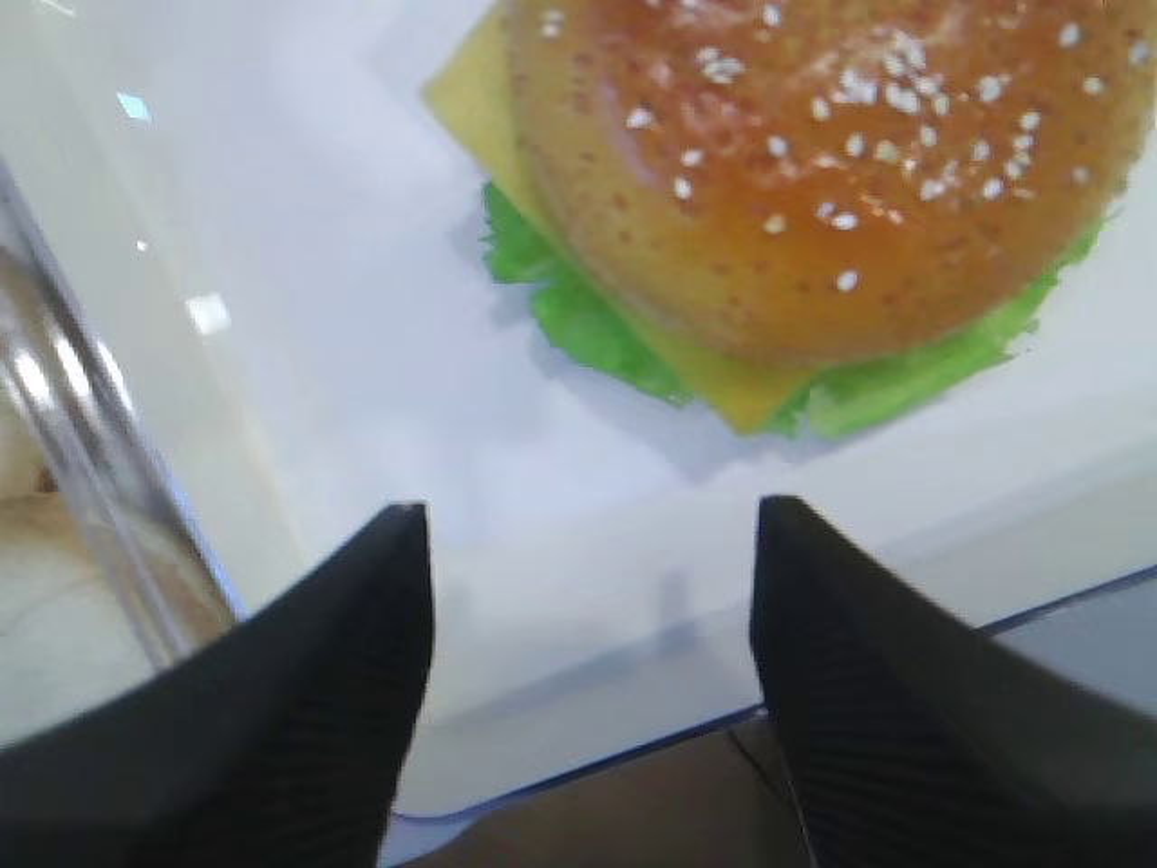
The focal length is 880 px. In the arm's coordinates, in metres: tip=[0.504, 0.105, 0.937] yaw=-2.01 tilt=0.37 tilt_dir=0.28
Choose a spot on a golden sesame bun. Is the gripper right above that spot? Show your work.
Golden sesame bun: pixel (818, 181)
Spot straight below the gripper: (674, 474)
Gap right in the picture: about 0.030 m
Gap up in the picture: about 0.056 m
Picture right, in the arm's axes = (cos(yaw), sin(yaw)) = (cos(-2.01), sin(-2.01)) = (-0.425, -0.905)
Picture up, in the arm's axes = (-sin(yaw), cos(yaw)) = (0.905, -0.425)
Move = gap right * picture right + gap up * picture up = 0.030 * (-0.425, -0.905) + 0.056 * (0.905, -0.425) = (0.038, -0.051) m
Target = tip + move = (0.504, 0.105) + (0.038, -0.051) = (0.542, 0.054) m
Distance to move = sqrt(0.038^2 + (-0.051)^2) = 0.064 m
Lined up (within 0.02 m)? 0.064 >= 0.02, so no
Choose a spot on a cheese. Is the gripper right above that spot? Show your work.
Cheese: pixel (467, 98)
Spot straight below the gripper: (674, 474)
Gap right in the picture: about -0.028 m
Gap up in the picture: about 0.075 m
Picture right, in the arm's axes = (cos(yaw), sin(yaw)) = (cos(-2.01), sin(-2.01)) = (-0.425, -0.905)
Picture up, in the arm's axes = (-sin(yaw), cos(yaw)) = (0.905, -0.425)
Move = gap right * picture right + gap up * picture up = -0.028 * (-0.425, -0.905) + 0.075 * (0.905, -0.425) = (0.080, -0.007) m
Target = tip + move = (0.504, 0.105) + (0.080, -0.007) = (0.584, 0.098) m
Distance to move = sqrt(0.080^2 + (-0.007)^2) = 0.080 m
Lined up (within 0.02 m)? 0.080 >= 0.02, so no
